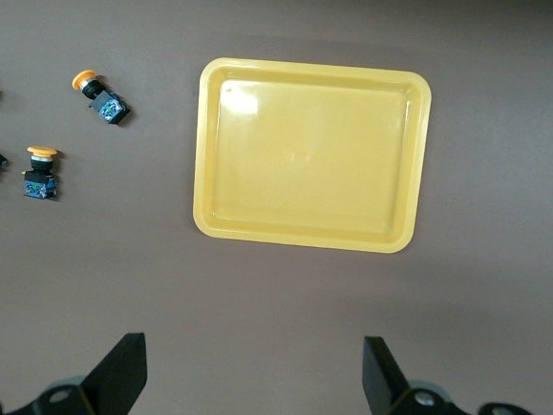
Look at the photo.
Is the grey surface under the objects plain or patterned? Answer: Plain
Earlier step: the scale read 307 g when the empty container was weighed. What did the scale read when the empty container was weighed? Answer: 307 g
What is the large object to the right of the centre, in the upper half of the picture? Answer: It is a yellow rectangular tray with rounded corners.
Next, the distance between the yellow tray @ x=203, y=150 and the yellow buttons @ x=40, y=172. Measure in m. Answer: 0.264 m
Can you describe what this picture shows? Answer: A shiny yellow tray lies on a grey surface, with small orange-topped push-button parts to its left and black gripper parts at the bottom edge.
